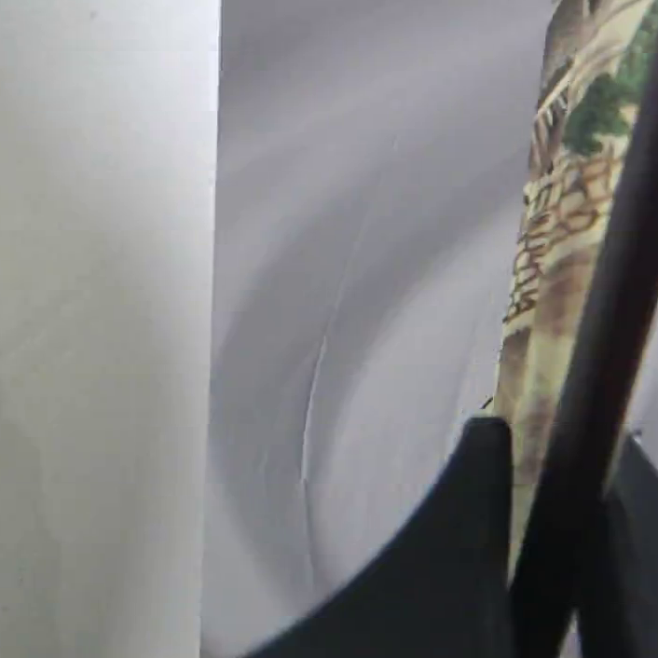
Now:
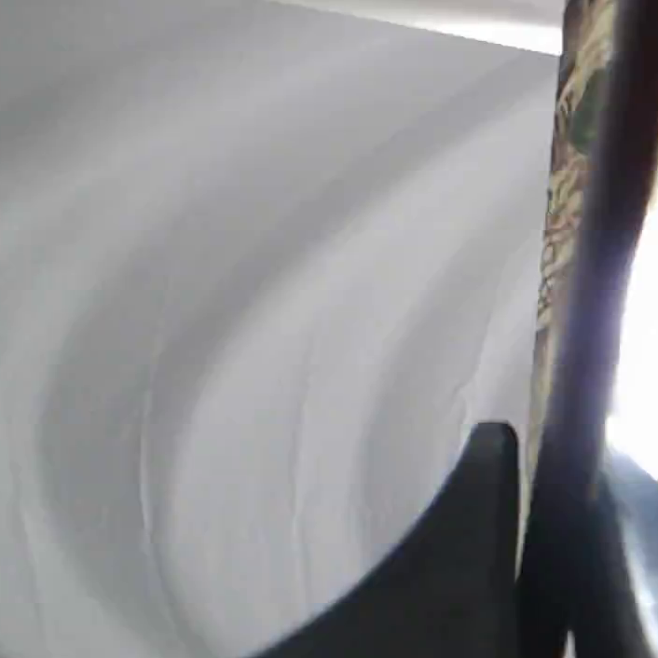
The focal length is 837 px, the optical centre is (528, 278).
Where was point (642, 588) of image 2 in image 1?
on the gripper
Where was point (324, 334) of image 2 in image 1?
[494, 292]
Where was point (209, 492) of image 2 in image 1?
[367, 436]
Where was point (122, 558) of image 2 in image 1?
[279, 490]
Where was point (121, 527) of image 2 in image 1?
[282, 460]
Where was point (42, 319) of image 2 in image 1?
[235, 249]
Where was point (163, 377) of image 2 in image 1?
[339, 318]
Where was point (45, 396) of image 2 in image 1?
[229, 324]
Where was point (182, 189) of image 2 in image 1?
[378, 135]
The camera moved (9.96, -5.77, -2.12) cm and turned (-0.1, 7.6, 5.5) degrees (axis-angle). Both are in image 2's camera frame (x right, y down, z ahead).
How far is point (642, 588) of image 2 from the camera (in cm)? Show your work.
Match in image 1: it moves with the camera, so can't triangulate
Depth ~ 7.4 cm
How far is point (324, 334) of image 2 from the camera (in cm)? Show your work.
Match in image 1: (494, 292)
Lens distortion: small
With the camera's turn undone = (494, 292) rotated by (0.1, -7.6, -5.5) degrees = (383, 299)
Disparity in x = 383 - 324 = 59 px
Pixels from centre = 383 - 528 = -145 px
Depth = (focal length * move right - pixels from centre * move ahead) / disparity = (837 * 9.96 - (-145) * (-2.12)) / 59 = (8336.52 - 307.4) / 59 = 8029.12 / 59 = 136.1 cm
